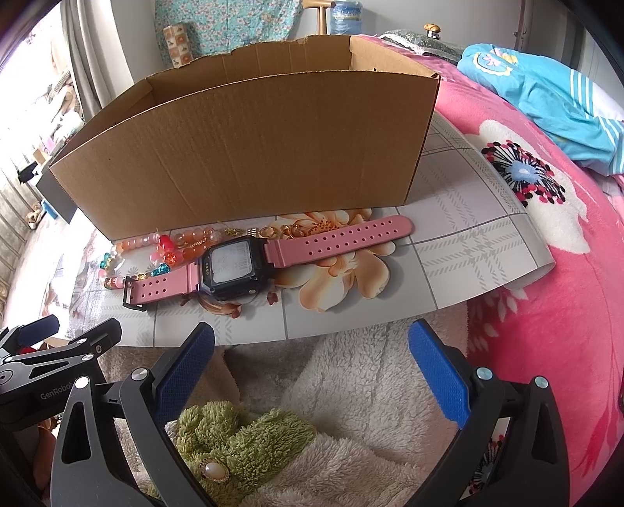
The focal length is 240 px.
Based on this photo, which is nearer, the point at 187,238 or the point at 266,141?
the point at 266,141

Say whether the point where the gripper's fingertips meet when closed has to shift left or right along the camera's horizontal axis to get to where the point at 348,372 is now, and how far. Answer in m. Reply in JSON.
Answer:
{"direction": "right", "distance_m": 0.020}

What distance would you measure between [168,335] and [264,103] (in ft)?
0.46

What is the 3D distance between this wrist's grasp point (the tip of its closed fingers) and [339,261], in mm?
41

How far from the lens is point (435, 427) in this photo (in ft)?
0.39

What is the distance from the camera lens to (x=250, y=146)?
0.12m

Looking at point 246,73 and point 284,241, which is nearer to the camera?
point 284,241

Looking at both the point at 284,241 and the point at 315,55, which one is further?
the point at 315,55

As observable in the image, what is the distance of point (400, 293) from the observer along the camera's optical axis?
12.9 cm

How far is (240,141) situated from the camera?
0.371ft

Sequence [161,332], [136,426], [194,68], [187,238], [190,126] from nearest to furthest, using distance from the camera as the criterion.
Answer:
[136,426]
[190,126]
[161,332]
[187,238]
[194,68]

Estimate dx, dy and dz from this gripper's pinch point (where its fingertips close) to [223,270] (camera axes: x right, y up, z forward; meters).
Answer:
(-0.050, 0.030, 0.001)

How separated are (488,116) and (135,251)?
44.2 cm

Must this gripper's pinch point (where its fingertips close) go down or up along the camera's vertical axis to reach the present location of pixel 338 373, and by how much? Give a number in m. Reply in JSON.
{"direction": "down", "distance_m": 0.024}

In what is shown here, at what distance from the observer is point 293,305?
13.0 centimetres

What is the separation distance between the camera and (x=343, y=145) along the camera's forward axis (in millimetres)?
121

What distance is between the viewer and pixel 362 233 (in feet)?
0.49

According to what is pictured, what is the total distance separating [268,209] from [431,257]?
0.370 feet

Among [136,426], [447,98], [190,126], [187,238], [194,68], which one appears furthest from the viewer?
[447,98]

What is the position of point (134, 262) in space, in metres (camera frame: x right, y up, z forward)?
(-0.138, -0.003, 0.153)

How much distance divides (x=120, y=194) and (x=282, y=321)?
14.5cm

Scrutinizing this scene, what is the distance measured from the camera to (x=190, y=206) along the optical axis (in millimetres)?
149

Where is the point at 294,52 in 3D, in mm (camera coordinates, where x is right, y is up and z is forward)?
(-17, 237, 199)

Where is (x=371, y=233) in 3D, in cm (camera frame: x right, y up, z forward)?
(3.9, 1.6, 14.9)

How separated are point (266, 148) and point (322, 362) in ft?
0.39

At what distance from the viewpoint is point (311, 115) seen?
10.4 cm

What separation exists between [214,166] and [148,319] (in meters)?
0.11
